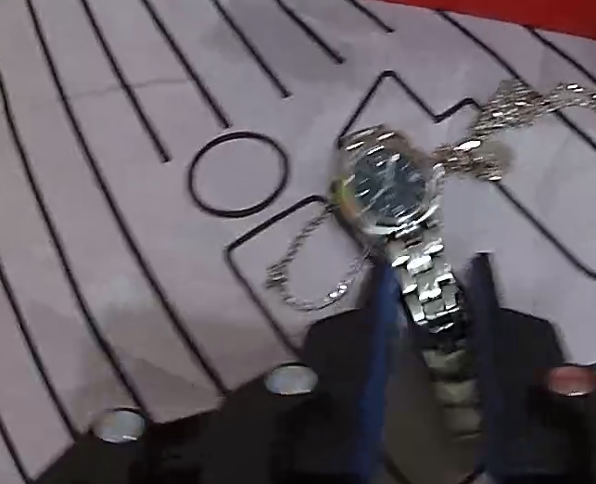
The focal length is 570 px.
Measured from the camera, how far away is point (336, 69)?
155 millimetres

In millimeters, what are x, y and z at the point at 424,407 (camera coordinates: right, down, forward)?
(25, 37, 118)

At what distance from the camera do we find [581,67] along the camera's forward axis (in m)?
0.14

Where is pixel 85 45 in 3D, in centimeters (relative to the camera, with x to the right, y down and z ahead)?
(-7.2, -5.9, 16.9)

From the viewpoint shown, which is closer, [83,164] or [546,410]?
[546,410]

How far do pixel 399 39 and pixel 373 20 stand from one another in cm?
1.1

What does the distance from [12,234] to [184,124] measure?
5.9 cm

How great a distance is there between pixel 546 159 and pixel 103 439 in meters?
0.12

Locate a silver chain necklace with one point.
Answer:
(541, 105)

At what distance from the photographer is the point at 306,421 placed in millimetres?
83

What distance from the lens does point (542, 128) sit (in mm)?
140

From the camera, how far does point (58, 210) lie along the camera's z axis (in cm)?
14.6

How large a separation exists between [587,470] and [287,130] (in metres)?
0.11

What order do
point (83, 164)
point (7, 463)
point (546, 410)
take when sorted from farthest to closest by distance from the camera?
point (83, 164) > point (7, 463) > point (546, 410)

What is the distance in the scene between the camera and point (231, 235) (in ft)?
0.46

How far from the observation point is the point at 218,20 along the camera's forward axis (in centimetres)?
16.7

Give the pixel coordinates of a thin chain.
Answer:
(309, 273)

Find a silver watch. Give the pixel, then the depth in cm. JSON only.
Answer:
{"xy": [396, 203], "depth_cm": 13.2}

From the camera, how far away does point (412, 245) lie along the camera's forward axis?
0.13m

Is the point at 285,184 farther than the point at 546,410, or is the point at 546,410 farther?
the point at 285,184
